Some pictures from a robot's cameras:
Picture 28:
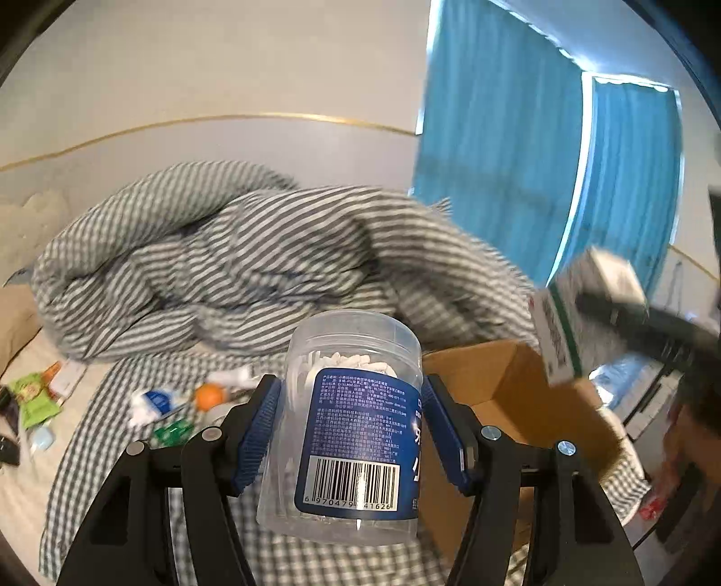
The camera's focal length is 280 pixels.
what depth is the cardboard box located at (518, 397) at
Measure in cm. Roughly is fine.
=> 43
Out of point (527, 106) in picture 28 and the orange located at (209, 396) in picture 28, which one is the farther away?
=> point (527, 106) in picture 28
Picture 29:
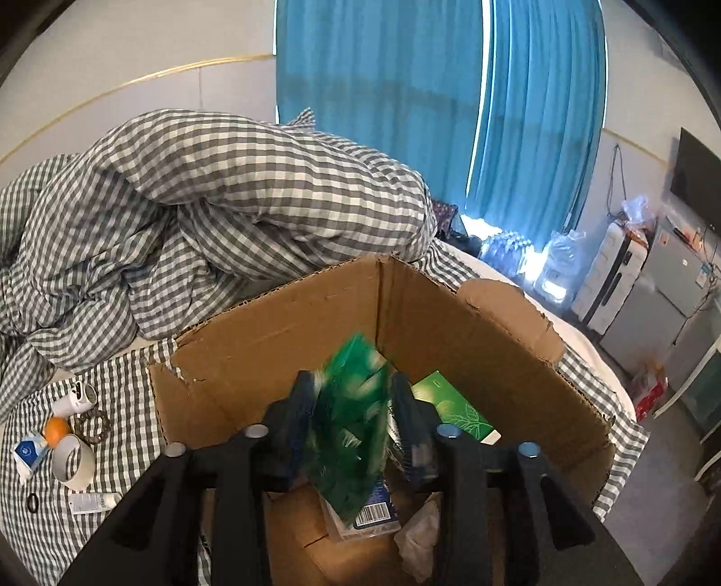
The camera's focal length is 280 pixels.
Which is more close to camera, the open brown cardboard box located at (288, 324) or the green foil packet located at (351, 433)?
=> green foil packet
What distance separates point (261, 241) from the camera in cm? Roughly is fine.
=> 31
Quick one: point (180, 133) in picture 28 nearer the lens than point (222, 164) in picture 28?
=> Nope
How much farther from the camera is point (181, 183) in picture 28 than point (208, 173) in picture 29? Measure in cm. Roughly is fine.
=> 19
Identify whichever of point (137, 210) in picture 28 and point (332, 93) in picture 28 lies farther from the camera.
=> point (332, 93) in picture 28
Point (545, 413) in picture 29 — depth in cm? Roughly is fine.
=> 17
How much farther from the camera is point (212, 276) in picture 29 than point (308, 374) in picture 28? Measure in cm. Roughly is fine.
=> 30
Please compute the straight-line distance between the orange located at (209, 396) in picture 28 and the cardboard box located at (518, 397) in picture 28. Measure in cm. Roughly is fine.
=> 55
